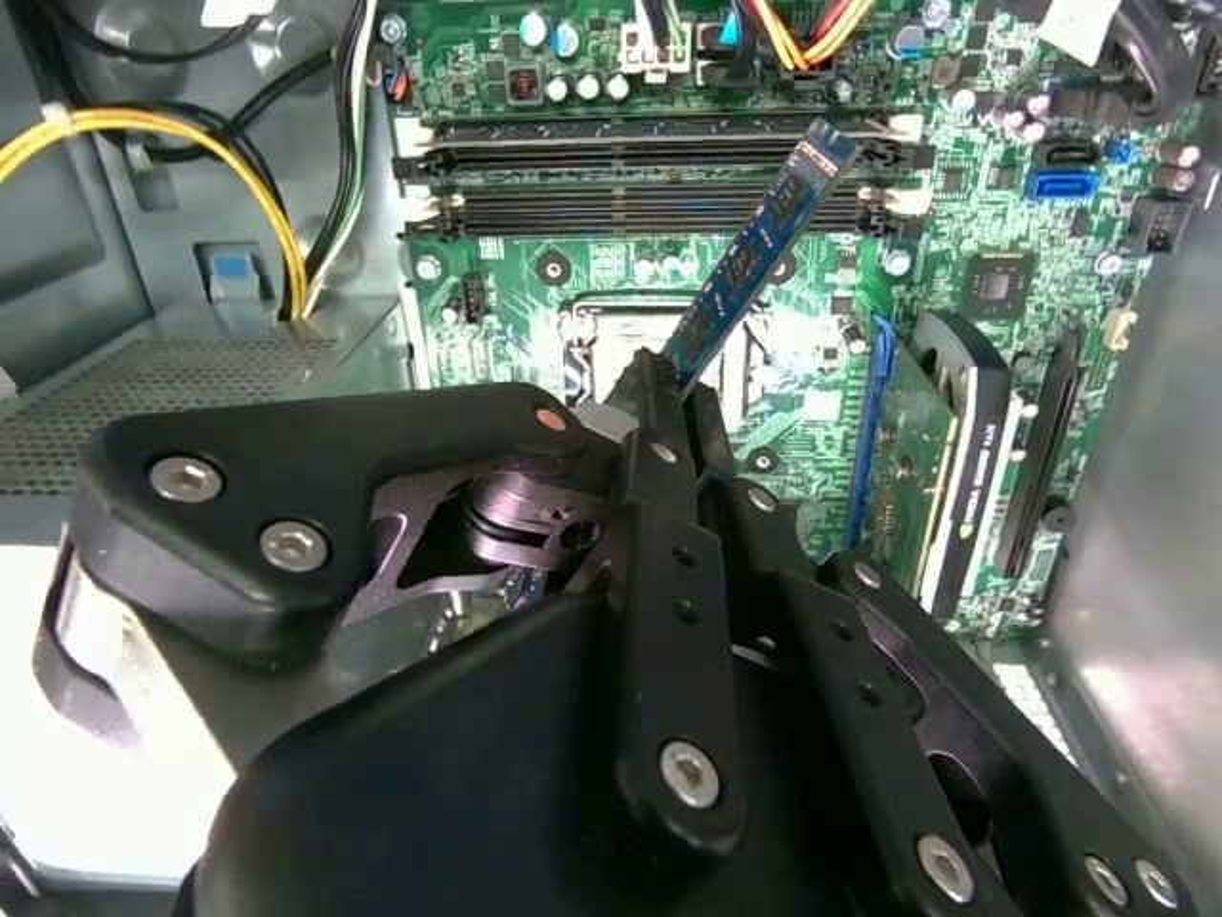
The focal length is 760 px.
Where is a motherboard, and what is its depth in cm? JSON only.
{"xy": [913, 377], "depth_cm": 22.7}
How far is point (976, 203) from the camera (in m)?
0.237
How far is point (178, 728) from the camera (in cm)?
6.9
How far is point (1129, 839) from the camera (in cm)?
8.7
